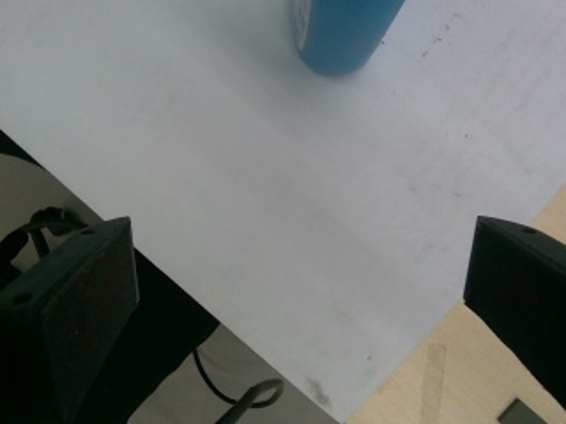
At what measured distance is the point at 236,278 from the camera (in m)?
0.24

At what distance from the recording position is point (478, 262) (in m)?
0.10

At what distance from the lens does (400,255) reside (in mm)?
239

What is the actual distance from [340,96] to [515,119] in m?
0.11

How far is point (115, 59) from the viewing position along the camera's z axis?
0.762ft

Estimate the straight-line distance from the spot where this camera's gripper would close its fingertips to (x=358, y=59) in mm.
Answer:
132

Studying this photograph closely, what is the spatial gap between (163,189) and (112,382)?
0.665 ft

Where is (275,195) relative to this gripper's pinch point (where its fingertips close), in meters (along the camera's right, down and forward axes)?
(-0.009, -0.017, 0.124)

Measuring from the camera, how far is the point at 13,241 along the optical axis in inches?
21.37

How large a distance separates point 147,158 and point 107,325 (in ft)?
0.56

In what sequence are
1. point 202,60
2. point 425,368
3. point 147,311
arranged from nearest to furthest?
point 202,60 → point 425,368 → point 147,311

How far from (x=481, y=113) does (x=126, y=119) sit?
217 millimetres

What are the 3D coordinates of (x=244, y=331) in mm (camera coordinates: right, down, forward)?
(-24, 75, 239)

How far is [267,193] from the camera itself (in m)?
0.24

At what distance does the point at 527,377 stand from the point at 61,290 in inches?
11.39

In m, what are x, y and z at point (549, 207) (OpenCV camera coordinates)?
(0.166, -0.003, 0.246)

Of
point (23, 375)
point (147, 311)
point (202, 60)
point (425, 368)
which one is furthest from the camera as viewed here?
point (147, 311)

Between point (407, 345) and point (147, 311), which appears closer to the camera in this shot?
point (407, 345)

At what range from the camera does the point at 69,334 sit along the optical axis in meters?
0.07

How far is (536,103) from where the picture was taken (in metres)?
0.24

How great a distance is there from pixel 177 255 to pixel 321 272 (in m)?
0.09

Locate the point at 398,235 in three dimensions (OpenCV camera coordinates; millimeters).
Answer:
(71, 15, 239)

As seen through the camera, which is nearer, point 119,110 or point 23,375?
point 23,375

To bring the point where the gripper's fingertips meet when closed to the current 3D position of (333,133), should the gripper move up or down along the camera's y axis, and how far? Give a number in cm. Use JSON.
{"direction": "up", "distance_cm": 5.4}

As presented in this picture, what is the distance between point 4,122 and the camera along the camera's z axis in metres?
0.23

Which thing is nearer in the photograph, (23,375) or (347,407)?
(23,375)

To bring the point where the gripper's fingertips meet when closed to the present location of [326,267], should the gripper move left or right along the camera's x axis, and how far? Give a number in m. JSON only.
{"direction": "right", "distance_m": 0.022}
